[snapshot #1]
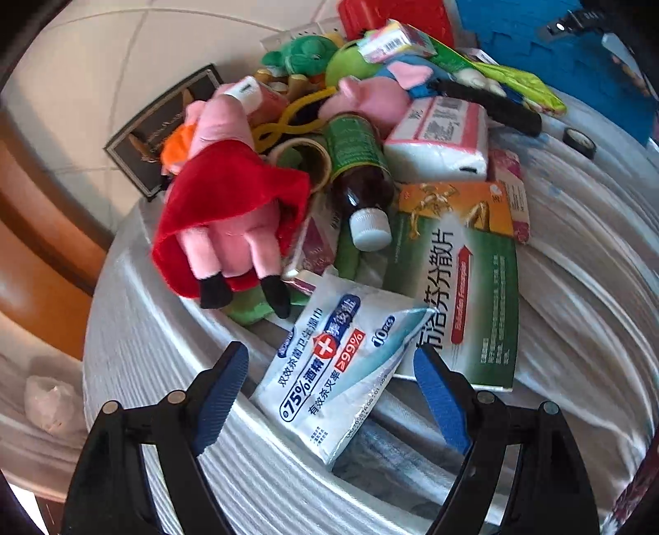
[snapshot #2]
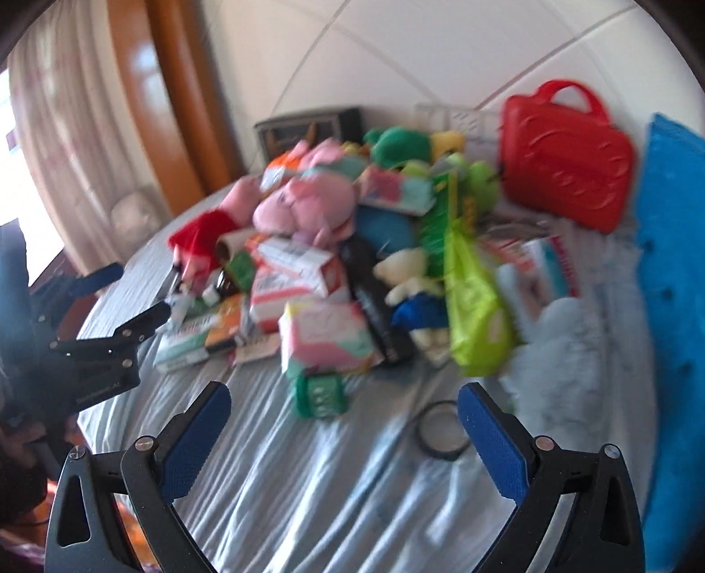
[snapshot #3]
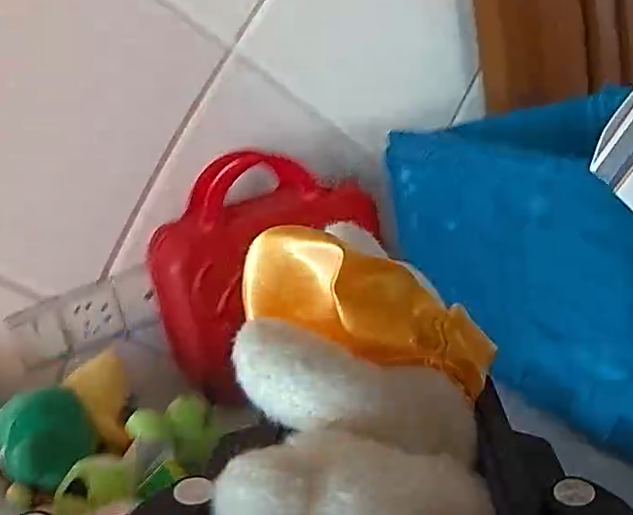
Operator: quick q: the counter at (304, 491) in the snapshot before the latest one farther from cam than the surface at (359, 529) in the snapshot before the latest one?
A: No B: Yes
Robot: B
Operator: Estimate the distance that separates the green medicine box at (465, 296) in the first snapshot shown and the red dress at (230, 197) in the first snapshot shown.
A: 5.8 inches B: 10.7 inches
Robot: A
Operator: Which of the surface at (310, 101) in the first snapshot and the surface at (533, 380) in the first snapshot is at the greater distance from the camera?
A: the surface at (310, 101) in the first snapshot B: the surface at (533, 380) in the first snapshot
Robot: A
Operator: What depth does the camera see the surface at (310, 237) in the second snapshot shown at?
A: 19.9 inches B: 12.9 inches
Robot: B
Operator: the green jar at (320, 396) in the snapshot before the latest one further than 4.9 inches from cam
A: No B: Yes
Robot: B
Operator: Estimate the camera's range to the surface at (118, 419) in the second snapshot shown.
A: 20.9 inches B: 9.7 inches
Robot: B
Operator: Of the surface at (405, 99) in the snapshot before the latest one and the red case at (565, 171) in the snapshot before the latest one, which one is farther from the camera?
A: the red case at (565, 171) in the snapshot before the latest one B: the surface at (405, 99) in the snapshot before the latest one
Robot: B
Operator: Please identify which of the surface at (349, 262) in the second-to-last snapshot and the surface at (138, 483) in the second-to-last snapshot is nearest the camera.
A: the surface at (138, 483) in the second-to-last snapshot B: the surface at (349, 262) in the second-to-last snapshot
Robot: A
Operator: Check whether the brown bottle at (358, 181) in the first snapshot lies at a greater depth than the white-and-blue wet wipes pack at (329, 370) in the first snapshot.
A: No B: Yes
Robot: B
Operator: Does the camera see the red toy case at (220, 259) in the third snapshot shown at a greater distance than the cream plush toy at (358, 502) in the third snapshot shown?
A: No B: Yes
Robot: B
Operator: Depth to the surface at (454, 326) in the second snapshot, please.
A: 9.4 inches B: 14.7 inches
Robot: A
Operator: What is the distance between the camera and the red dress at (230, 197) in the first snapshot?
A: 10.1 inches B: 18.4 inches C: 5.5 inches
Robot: C
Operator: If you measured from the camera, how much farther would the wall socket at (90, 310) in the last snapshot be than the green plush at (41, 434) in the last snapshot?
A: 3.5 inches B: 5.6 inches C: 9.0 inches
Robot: C
